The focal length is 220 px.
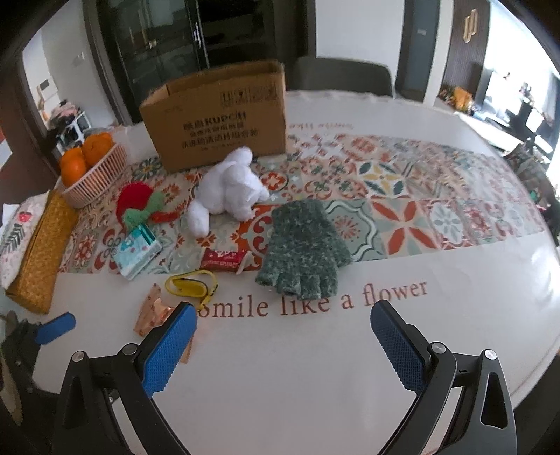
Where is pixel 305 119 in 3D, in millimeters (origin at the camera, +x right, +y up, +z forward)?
(52, 280, 441)

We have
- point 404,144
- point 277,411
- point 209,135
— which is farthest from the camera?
point 404,144

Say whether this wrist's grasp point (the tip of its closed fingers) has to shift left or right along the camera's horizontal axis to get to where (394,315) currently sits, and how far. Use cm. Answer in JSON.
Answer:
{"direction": "right", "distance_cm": 5.2}

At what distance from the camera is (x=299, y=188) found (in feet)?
1.037

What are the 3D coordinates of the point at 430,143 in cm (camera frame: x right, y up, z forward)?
(35.9, 23.8, 39.6)

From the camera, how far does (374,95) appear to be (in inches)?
23.01

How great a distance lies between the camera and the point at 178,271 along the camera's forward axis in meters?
0.252

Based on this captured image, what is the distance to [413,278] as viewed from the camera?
229 millimetres

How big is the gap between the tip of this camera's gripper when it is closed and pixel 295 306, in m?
0.101

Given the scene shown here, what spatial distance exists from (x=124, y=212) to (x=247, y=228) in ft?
0.609

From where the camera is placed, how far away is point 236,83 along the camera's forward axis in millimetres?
241

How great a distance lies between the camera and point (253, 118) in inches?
11.61

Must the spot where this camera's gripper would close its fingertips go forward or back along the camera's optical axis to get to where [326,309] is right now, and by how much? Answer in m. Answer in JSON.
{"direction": "forward", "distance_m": 0.090}

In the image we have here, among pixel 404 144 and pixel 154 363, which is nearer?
pixel 154 363

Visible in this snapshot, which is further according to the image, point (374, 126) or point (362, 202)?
point (374, 126)

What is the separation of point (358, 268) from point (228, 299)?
155 millimetres

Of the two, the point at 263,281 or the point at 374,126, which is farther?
the point at 374,126

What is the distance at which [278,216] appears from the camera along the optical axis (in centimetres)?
25.8

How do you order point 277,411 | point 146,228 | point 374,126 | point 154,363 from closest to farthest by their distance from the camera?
point 154,363
point 277,411
point 146,228
point 374,126

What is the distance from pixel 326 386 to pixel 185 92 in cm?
40.9

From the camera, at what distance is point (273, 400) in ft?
0.561

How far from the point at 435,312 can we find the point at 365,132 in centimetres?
38.7

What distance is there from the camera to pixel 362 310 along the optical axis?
8.49 inches

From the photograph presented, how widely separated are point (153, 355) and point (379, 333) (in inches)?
4.14

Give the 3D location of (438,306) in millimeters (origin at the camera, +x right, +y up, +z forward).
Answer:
(190, -81, 206)

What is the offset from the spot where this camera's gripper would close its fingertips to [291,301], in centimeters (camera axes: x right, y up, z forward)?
(0.8, -2.9, 9.8)

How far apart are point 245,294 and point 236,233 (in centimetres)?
8.4
